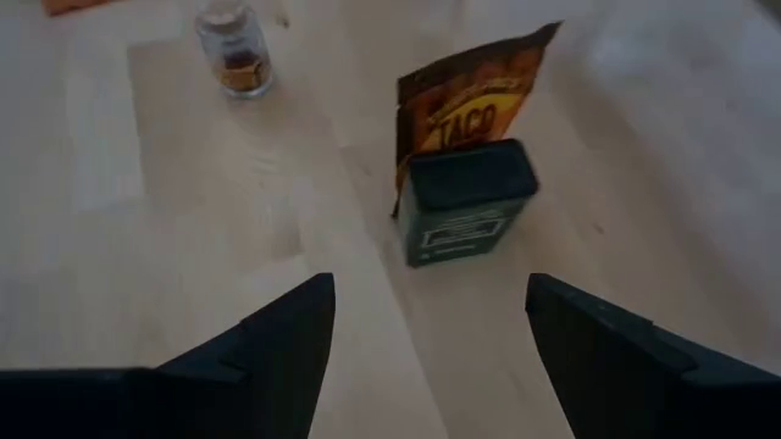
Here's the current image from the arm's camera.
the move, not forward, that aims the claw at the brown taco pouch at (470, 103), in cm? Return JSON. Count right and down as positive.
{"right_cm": 2.4, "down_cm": -4.3}
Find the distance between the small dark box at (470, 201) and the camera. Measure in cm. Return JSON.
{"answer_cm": 17.6}
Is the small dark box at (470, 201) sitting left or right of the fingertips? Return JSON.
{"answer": "right"}
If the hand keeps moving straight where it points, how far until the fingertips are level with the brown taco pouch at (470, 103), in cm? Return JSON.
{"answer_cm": 9.1}
